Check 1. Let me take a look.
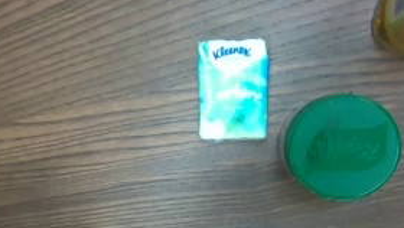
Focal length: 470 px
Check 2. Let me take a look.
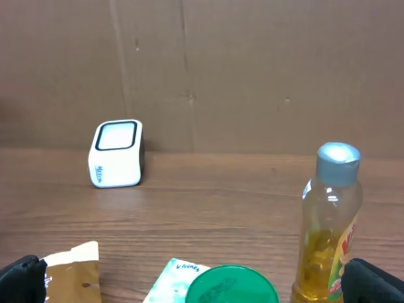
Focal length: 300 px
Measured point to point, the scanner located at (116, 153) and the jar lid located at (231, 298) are 14.6 inches apart.
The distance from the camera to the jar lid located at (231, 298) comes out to 8.2 inches.
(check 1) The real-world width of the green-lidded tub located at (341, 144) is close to 2.6 inches.
